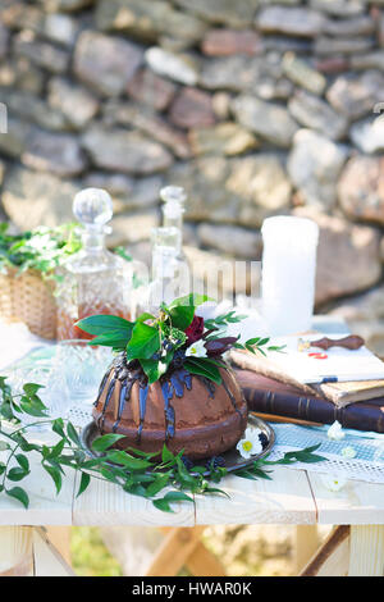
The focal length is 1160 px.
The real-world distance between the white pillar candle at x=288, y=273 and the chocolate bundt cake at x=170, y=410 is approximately 0.5 meters.
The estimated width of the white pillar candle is 0.1 meters.
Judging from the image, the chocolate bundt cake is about 0.2 meters long.
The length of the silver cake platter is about 0.3 meters.
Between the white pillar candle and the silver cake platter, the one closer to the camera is the silver cake platter.
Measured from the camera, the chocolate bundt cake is 1.6 meters away.
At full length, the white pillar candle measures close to 0.2 meters.
